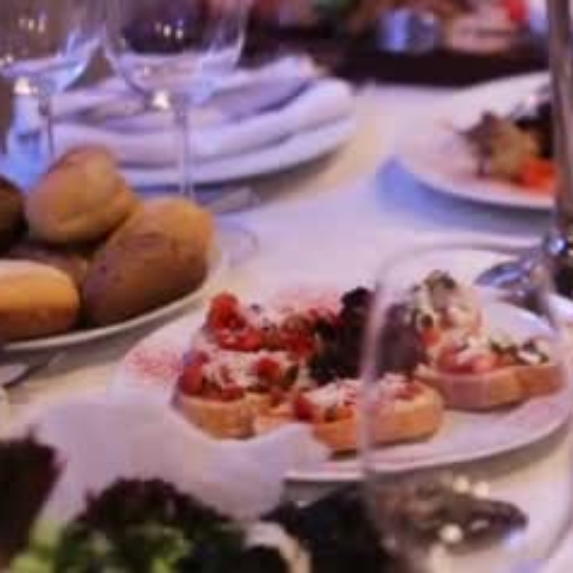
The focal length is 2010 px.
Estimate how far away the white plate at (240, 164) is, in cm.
163.2
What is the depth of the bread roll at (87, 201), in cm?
134.3
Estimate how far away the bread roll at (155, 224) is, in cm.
135.7
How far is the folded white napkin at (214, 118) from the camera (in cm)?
169.8
